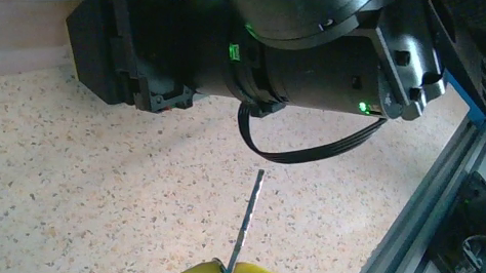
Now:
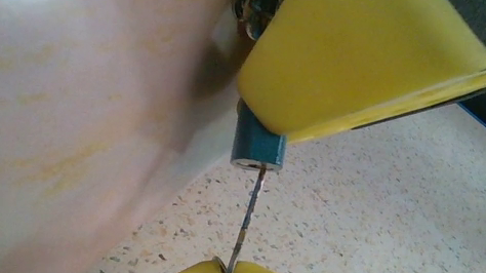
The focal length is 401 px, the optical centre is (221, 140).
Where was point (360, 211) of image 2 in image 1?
hidden
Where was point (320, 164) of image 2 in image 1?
hidden
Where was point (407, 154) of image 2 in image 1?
hidden
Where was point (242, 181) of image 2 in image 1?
hidden
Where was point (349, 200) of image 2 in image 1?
hidden
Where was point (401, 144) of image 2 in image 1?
hidden
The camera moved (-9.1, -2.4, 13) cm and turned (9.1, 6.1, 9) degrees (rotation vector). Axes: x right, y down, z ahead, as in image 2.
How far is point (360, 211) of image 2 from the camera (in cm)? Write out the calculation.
Match in image 1: hidden, so can't triangulate
Depth by eye ≈ 26.3 cm
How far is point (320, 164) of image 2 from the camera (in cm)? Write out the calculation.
Match in image 1: hidden, so can't triangulate
Depth by eye ≈ 27.8 cm
